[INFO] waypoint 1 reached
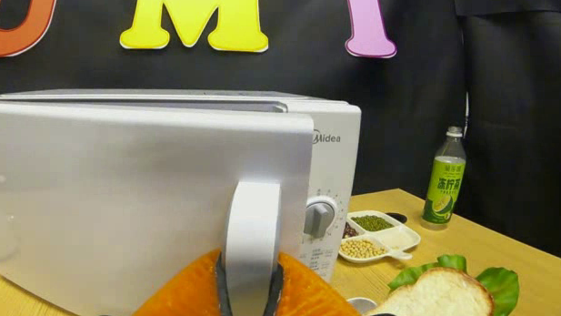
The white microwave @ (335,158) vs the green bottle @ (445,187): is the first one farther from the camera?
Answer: No
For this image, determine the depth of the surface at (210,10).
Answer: 58.1 cm
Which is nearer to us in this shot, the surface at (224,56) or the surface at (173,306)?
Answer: The surface at (173,306)
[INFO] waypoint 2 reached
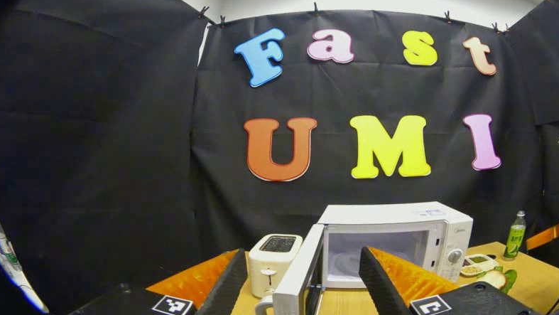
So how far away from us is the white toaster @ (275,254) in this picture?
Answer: 51.7 cm
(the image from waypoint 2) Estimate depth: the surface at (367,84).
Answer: 92.7 cm
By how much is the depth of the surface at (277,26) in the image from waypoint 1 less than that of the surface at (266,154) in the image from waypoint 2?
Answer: 34.4 cm
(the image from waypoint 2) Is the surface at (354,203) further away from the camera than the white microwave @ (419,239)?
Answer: Yes
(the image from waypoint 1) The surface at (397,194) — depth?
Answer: 66.8 cm
